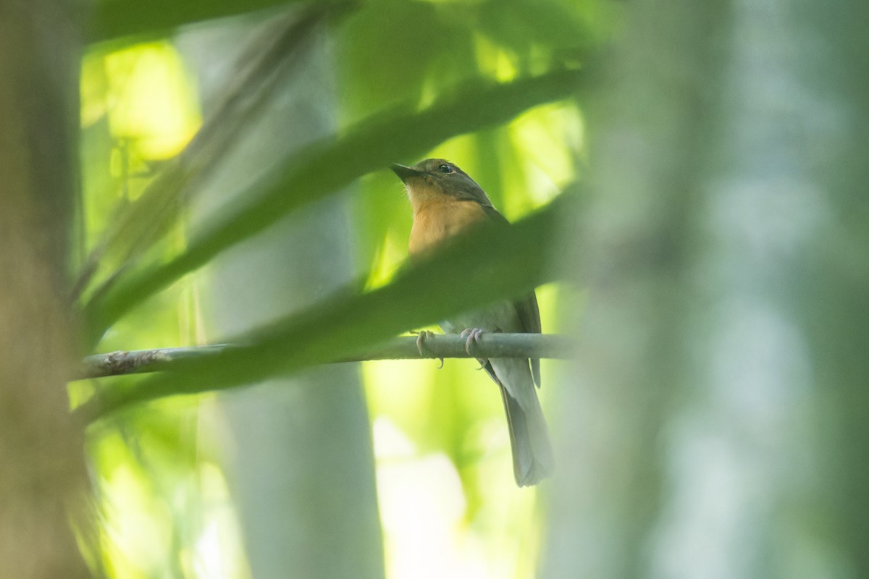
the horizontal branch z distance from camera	58 cm.
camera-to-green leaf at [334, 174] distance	54 cm.
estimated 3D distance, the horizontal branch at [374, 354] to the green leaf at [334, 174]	8 cm.
